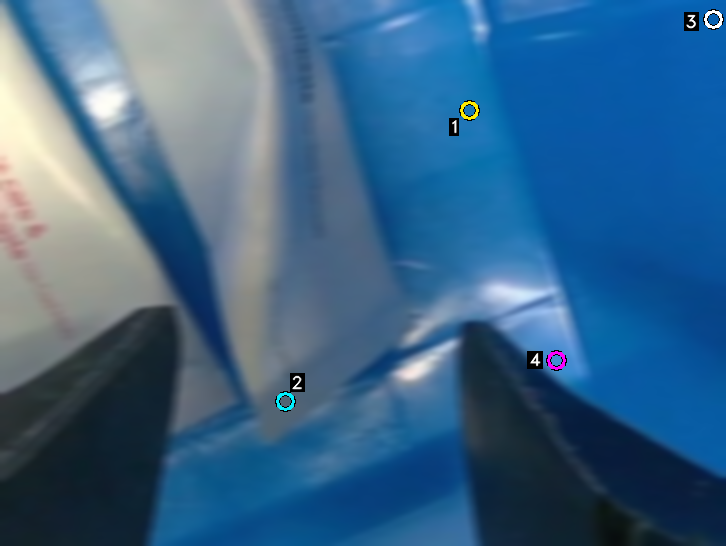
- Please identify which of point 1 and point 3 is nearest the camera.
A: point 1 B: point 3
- B
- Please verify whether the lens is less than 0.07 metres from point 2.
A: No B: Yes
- A
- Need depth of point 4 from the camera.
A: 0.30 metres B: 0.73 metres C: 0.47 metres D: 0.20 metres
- D
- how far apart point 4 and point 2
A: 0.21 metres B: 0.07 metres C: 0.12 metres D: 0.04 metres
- B
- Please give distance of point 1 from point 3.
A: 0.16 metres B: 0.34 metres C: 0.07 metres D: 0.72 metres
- C
